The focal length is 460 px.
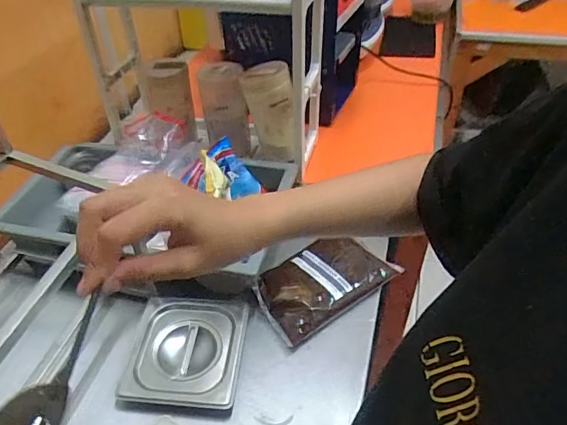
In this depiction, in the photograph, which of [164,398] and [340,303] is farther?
[340,303]

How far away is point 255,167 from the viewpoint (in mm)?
858

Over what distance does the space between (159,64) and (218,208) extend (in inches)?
27.16

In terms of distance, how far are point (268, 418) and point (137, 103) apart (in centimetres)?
67.1

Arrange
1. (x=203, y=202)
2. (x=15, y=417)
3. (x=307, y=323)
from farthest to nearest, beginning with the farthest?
1. (x=307, y=323)
2. (x=15, y=417)
3. (x=203, y=202)

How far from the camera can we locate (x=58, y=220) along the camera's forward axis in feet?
2.41

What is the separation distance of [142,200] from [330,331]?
49.7 centimetres

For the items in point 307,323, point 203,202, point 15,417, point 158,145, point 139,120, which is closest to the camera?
point 203,202

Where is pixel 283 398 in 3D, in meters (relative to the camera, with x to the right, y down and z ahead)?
(0.000, 0.259, 0.628)

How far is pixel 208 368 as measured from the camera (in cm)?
64.7

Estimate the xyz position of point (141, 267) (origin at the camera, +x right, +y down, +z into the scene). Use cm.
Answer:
(-8.8, 3.4, 28.0)

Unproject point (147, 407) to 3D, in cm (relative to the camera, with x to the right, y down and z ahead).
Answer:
(-18.5, 26.6, 60.0)

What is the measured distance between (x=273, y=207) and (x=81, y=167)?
711mm

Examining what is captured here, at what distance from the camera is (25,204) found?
2.502ft

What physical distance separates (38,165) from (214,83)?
39.7 centimetres

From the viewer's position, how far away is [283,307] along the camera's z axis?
706 millimetres

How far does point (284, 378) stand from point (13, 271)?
1.690 feet

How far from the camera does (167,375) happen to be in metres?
0.63

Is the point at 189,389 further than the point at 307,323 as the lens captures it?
No

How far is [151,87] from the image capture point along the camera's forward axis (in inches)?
36.61

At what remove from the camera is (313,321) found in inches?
27.92

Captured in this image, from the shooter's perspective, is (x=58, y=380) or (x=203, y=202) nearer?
(x=203, y=202)

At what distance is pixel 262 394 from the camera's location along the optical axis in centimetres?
62.6
